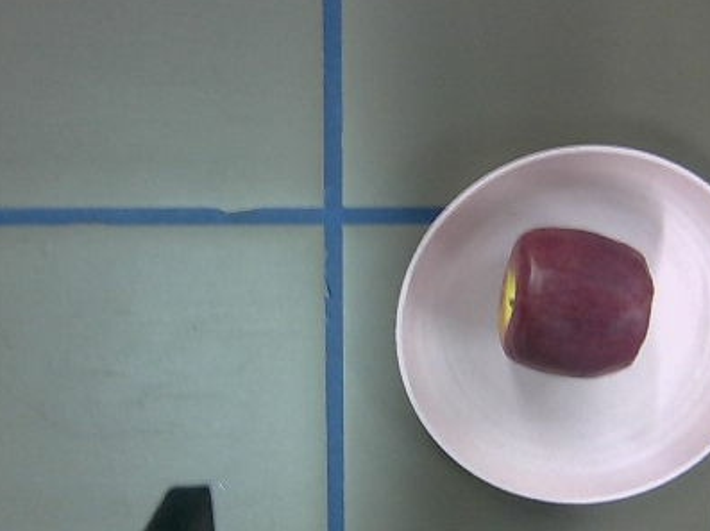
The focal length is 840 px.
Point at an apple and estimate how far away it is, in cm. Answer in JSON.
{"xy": [576, 299], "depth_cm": 38.8}
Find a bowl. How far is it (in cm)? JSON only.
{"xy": [560, 438], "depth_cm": 48.0}
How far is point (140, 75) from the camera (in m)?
0.444
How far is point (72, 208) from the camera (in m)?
0.459
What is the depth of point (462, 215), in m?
0.438
